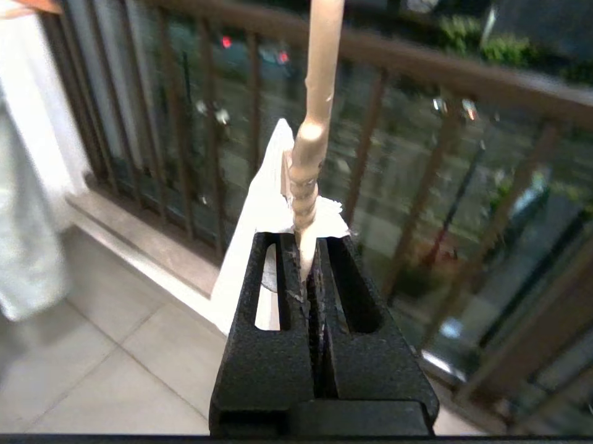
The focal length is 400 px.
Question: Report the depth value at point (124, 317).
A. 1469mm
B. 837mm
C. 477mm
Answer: A

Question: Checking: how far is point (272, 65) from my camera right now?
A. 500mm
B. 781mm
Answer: B

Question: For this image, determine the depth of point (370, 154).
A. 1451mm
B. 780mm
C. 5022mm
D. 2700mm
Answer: B

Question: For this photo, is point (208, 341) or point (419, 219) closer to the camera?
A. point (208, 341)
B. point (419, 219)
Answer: B

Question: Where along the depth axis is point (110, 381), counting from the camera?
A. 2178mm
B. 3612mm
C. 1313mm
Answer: C

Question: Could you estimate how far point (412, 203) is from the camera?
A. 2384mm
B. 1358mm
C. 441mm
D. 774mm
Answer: D

